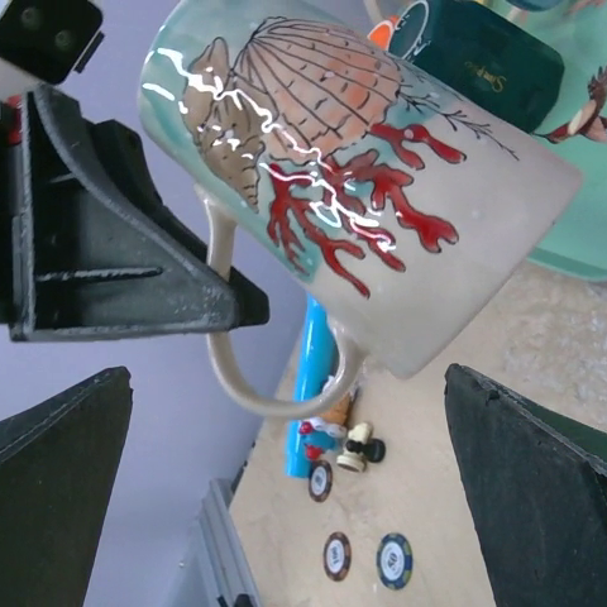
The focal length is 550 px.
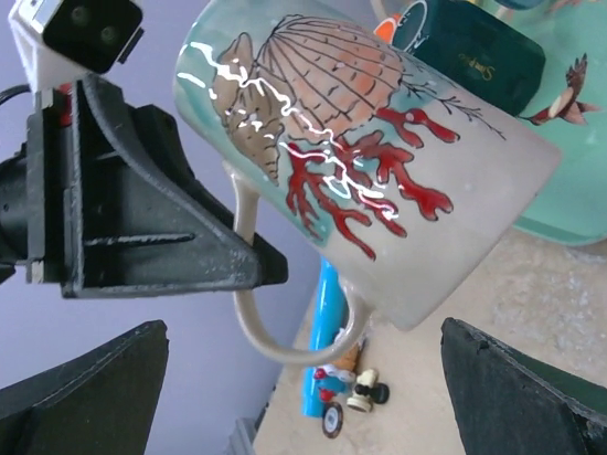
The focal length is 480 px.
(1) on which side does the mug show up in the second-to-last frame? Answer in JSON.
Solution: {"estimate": "right"}
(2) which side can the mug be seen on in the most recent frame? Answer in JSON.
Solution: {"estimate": "right"}
